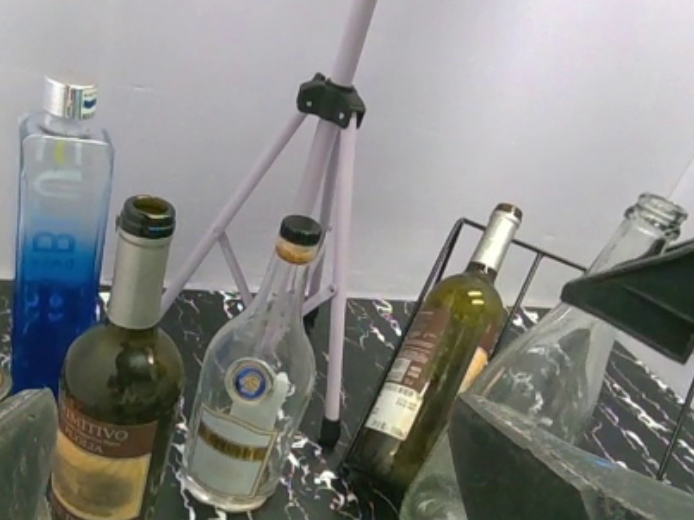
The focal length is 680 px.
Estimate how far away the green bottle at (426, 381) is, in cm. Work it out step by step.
Real size ≈ 29.4 cm
Endpoints: (372, 484), (518, 209)
Size in pixels = √((518 − 372)² + (484 − 209)²) = 311 px
Distance from the camera = focal length × real size / size in pixels = 680 × 29.4 / 311 = 64.3 cm
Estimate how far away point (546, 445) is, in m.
0.108
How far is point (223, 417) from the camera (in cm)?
51.5
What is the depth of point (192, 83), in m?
0.715
